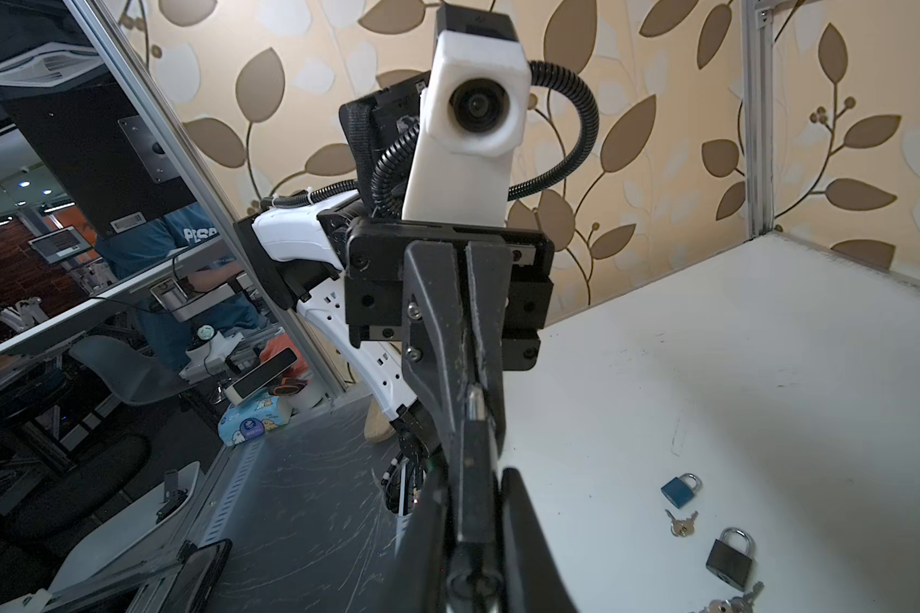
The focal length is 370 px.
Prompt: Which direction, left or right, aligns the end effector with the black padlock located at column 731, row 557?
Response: right

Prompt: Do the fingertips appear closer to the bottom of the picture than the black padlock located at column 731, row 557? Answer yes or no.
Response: no

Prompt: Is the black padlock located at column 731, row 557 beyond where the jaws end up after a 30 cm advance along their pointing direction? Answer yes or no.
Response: no

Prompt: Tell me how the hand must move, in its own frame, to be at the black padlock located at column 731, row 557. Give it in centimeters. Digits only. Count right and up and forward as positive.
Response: [25.4, -30.3, 14.2]

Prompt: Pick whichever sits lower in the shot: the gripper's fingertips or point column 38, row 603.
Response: point column 38, row 603

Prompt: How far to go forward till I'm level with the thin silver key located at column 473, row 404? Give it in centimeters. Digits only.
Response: 1.7

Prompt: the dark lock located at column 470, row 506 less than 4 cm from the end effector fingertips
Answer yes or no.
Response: yes

